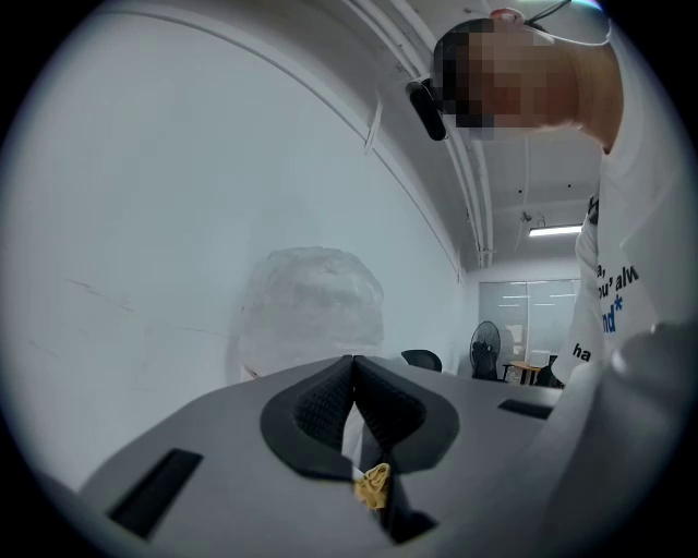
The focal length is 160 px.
### Find how much deeper the spot at pixel <202, 218> is than the bottle located at <310, 310> in this image. I need it in meters.
0.09 m

### Find how much deeper the spot at pixel <460, 352> is than the spot at pixel <464, 194> in this image. I need it in meters.
1.32 m

### Find how much deeper the spot at pixel <501, 315> is than the spot at pixel <417, 243> in this image. I need it in meters.
1.71 m

### Find how much deeper the spot at pixel <456, 209> is than the spot at pixel <335, 284> in this image. I need it in meters.
2.01 m

### need distance the spot at pixel <501, 315> to the bottle located at <310, 310>
I need it in meters.
4.26 m

